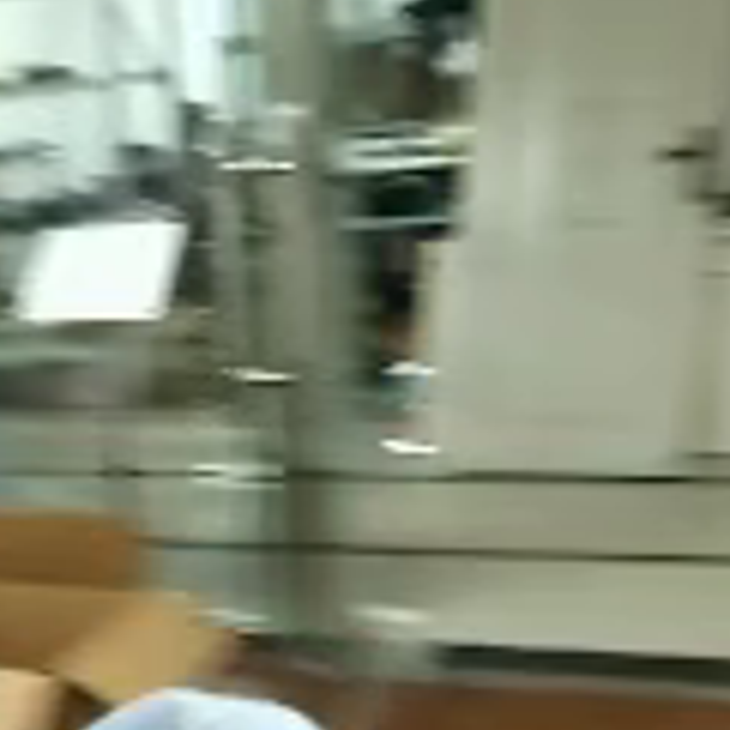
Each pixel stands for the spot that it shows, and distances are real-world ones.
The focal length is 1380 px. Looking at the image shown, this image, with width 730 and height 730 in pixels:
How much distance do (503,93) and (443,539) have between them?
492 millimetres

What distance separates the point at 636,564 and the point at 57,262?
73.9 cm

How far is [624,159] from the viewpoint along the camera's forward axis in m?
1.44

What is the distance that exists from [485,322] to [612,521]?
264mm

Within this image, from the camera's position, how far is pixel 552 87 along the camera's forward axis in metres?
1.43

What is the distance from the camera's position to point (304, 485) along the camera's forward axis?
5.374ft

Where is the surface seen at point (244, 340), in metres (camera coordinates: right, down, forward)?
(-0.140, -0.028, 1.611)

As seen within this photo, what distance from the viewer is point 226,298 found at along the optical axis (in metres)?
1.60

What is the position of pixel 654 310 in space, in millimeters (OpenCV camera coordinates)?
(293, -53, 1477)

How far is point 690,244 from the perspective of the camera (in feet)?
4.76

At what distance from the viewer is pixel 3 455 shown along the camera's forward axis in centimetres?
166.5

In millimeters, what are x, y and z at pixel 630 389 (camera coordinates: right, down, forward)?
(277, 28, 1507)

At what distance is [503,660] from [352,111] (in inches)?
23.96

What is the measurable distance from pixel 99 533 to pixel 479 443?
0.47 metres

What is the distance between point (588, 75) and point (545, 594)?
54.3cm

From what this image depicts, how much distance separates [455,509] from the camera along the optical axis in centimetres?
159.7

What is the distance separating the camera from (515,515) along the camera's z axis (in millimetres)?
1584

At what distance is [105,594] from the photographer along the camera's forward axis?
1.27m
